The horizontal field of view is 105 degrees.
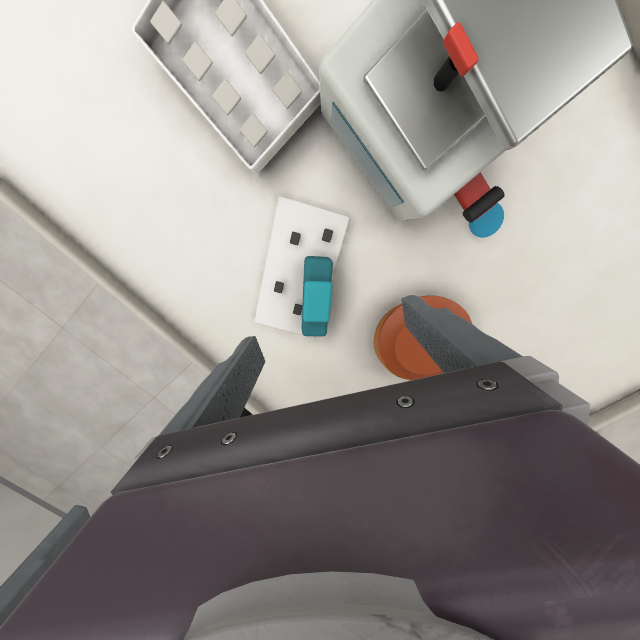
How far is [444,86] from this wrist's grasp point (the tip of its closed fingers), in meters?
0.210

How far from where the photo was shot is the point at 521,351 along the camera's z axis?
1.249 feet

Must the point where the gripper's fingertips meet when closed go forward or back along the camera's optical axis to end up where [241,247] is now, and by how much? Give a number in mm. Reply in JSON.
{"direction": "forward", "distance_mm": 153}

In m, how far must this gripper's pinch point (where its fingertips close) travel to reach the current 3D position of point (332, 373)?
0.233

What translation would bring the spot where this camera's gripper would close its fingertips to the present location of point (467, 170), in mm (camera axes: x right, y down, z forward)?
(126, -144, 37)

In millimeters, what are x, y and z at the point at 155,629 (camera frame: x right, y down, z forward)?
(-24, 45, 36)

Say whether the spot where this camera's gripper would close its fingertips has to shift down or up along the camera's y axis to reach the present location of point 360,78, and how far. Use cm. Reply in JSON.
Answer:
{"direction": "up", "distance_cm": 20.8}

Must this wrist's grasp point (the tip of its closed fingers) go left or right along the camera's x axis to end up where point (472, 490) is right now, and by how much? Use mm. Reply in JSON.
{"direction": "right", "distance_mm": 18}

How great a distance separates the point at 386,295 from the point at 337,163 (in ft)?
0.597

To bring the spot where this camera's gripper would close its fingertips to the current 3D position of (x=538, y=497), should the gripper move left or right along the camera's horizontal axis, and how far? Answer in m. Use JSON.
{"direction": "right", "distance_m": 0.026}

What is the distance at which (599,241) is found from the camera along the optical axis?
32.3 cm

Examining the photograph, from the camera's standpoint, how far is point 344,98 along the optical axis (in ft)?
0.684

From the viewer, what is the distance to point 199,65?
0.794 ft

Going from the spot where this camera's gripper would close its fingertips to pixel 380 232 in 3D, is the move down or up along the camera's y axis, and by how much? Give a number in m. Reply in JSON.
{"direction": "up", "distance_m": 0.125}

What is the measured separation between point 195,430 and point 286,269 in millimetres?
284

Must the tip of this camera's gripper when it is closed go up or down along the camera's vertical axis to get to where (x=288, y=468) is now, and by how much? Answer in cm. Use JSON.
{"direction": "down", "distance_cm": 2.4}

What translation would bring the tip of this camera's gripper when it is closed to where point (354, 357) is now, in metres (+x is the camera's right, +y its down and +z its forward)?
(0.048, 0.051, 0.207)

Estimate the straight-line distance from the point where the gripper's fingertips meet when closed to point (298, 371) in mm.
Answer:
236

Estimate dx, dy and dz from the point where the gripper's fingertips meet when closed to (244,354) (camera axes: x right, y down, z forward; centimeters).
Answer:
(-5.7, 1.4, -2.4)

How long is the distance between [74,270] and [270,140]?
149.9cm
